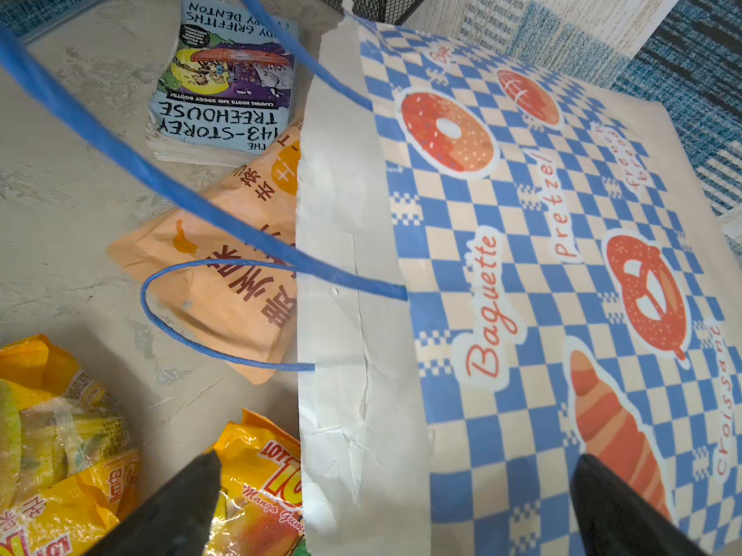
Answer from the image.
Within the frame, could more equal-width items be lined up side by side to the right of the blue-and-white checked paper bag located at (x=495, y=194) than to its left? No.
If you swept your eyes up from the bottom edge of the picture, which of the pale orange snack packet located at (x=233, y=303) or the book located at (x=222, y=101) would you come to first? The pale orange snack packet.
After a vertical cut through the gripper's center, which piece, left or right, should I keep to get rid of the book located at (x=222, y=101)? Right.
